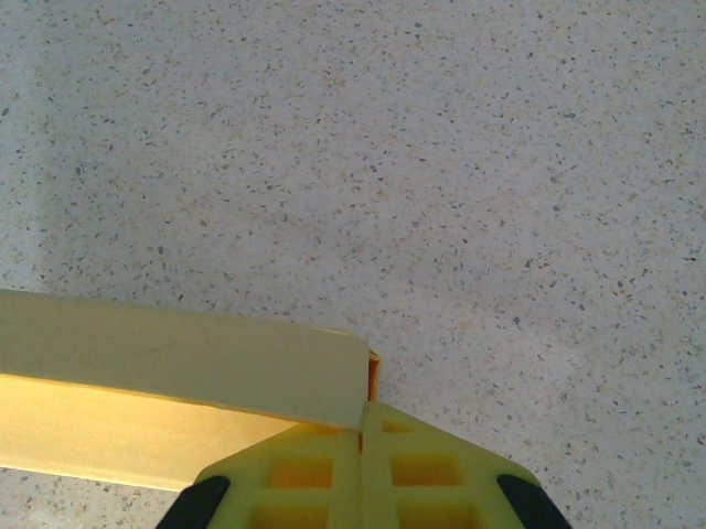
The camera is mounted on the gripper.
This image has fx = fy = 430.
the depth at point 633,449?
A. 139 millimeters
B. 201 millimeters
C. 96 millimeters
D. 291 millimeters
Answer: B
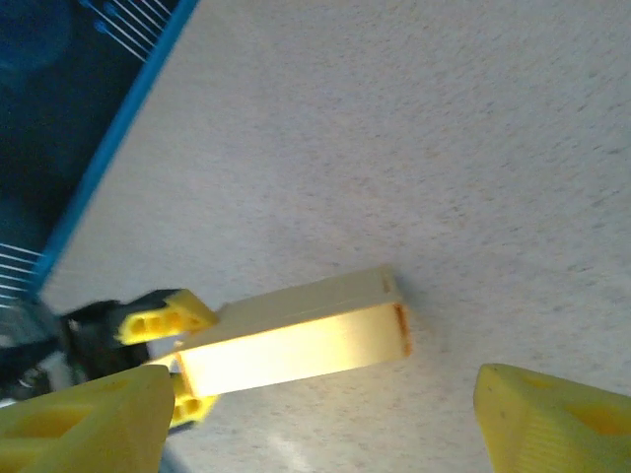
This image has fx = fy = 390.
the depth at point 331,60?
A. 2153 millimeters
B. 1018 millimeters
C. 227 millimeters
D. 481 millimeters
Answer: D
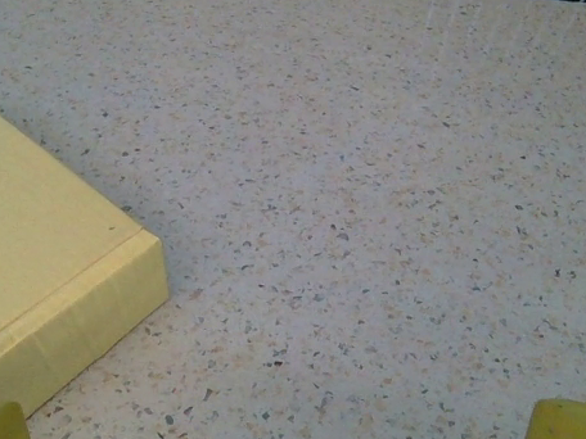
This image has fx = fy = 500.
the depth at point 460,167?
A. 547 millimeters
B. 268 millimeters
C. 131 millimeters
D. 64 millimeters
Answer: B
